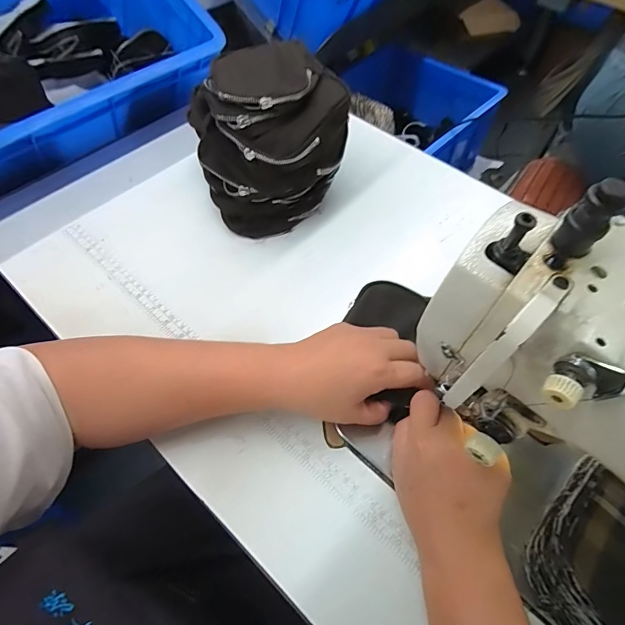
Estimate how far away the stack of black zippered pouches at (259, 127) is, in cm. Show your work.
Endpoints: (268, 43), (268, 237)
Real span: about 23.9 cm
Apparent span = 237 - 43 = 194 px
Focal length: about 390 px
Distance = focal length * real span / apparent span = 390 * 23.9 / 194 = 48.0 cm
